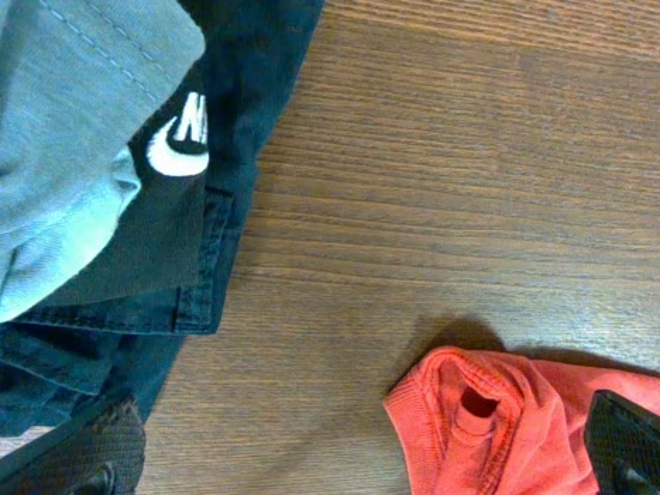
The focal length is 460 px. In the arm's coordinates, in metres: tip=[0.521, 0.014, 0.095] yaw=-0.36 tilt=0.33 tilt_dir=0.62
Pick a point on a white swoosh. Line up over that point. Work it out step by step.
White swoosh: at (174, 164)
Going straight down, the gripper lands at: (320, 291)
Gap right in the picture ≈ -0.045 m
Gap up in the picture ≈ 0.051 m
Picture right, in the arm's axes = (cos(yaw), sin(yaw)) = (cos(-0.36), sin(-0.36)) = (0.936, -0.352)
Picture up, in the arm's axes = (-sin(yaw), cos(yaw)) = (0.352, 0.936)
Move = gap right × picture right + gap up × picture up = -0.045 × (0.936, -0.352) + 0.051 × (0.352, 0.936) = (-0.024, 0.064) m
New position = tip + move = (0.521, 0.014) + (-0.024, 0.064) = (0.497, 0.078) m
Length of the move = √((-0.024)² + 0.064²) = 0.068 m
Lined up before moving (within 0.02 m)? 0.068 ≥ 0.02, so no
